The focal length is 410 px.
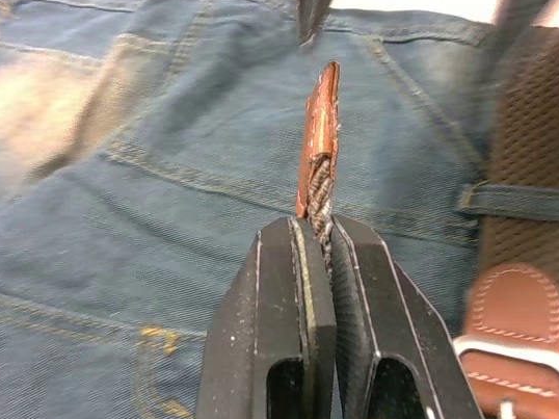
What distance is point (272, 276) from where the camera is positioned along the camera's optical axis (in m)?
0.07

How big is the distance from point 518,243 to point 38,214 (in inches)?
9.29

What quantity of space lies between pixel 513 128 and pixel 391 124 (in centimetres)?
6.4

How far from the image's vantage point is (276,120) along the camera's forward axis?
0.24 metres

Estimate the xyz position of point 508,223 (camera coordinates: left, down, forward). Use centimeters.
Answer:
(-9.5, 0.6, 16.5)

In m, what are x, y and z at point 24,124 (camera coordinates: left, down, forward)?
(0.177, -0.059, 0.288)

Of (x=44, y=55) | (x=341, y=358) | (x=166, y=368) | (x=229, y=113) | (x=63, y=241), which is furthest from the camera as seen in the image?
(x=44, y=55)

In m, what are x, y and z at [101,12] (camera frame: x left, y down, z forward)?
(0.149, -0.164, 0.345)

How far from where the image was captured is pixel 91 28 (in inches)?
13.21

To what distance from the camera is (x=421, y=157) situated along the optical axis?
209 millimetres

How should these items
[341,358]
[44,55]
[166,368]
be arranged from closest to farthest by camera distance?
[341,358] < [166,368] < [44,55]

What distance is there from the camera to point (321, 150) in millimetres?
91

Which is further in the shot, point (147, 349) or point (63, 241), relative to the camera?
point (63, 241)

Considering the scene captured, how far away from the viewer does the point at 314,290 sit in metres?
0.07

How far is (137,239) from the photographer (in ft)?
0.68

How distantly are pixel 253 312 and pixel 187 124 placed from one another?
20.3cm

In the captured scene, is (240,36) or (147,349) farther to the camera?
(240,36)

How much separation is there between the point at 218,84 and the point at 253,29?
0.06m

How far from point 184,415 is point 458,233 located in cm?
13.7

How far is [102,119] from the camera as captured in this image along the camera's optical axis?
26.9cm

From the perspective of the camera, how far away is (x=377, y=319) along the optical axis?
61mm

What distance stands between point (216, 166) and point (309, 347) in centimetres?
17.9

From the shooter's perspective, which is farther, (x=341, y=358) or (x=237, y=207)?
(x=237, y=207)
